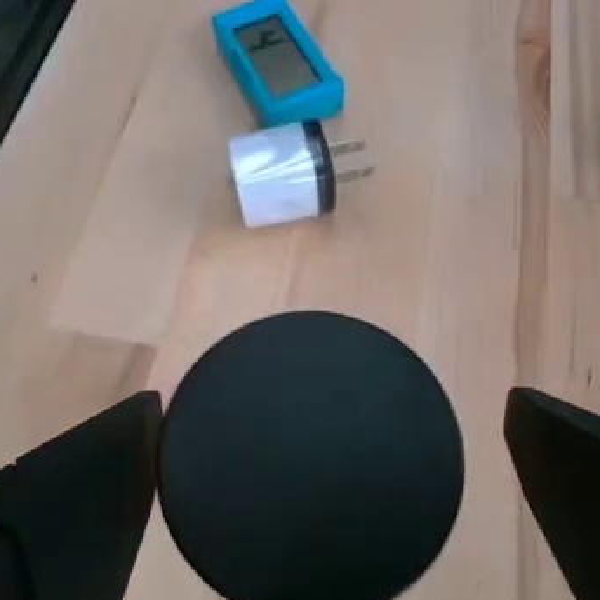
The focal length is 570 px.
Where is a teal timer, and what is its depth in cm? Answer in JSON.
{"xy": [291, 84], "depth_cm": 23.1}
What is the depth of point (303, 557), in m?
0.078
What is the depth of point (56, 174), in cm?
23.3
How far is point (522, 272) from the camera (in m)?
0.206
